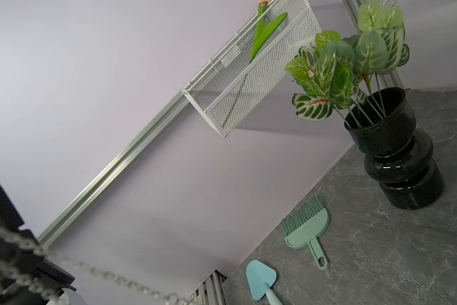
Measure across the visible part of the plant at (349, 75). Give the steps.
True span ≈ 17.4 cm
Edge pixels: (296, 109), (404, 42)
Span in pixels = √((404 - 296)² + (109 - 42)²) = 127 px
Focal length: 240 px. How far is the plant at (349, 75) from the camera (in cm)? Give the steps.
Depth = focal length × true span / span in pixels = 240 × 17.4 / 127 = 32.9 cm
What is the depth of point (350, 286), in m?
0.402
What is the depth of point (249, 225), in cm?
67.1
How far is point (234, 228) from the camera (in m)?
0.662
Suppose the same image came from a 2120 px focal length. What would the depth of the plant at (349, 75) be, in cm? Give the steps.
Depth = focal length × true span / span in pixels = 2120 × 17.4 / 127 = 290.5 cm
